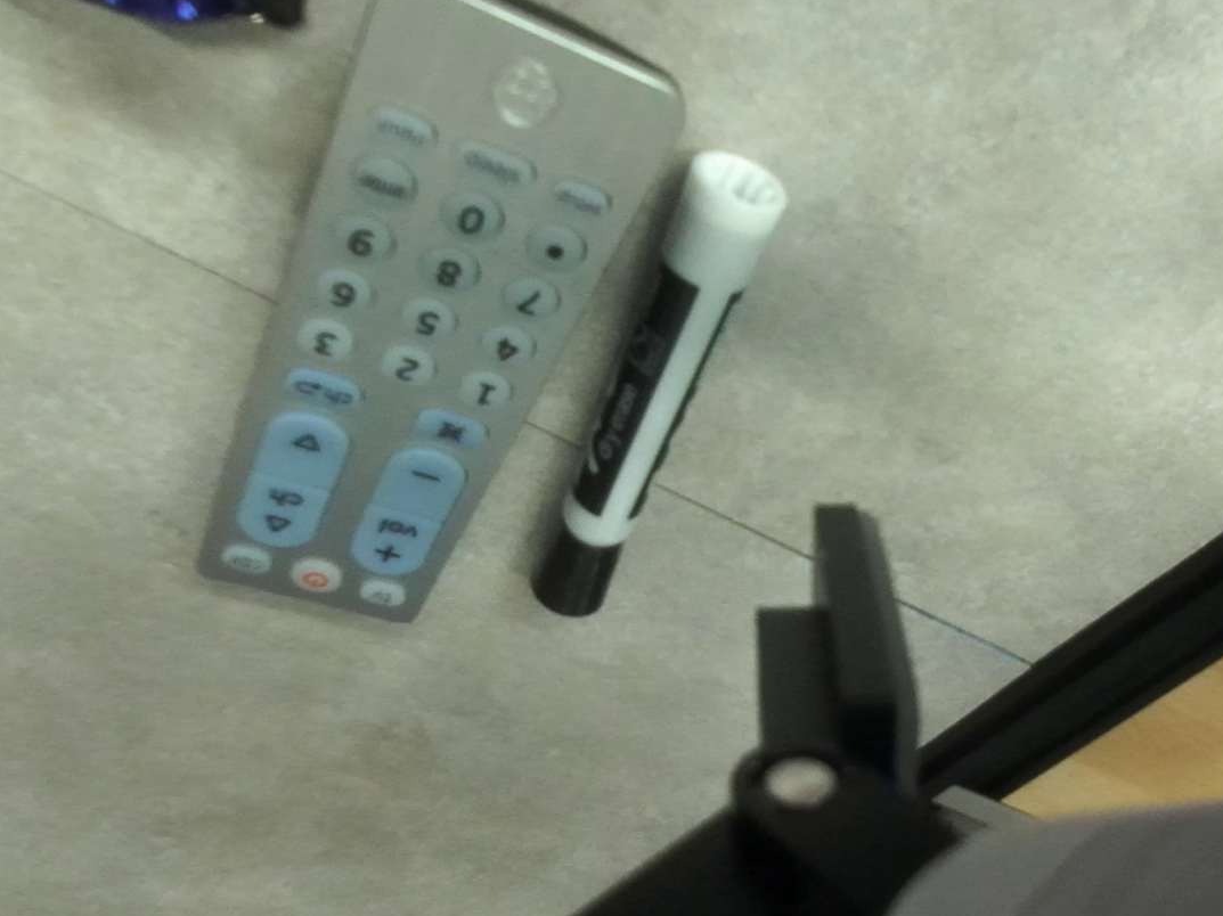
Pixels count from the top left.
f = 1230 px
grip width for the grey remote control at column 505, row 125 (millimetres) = 47
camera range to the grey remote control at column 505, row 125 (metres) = 0.189
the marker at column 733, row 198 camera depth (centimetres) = 21.6
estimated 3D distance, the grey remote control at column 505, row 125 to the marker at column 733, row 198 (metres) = 0.044
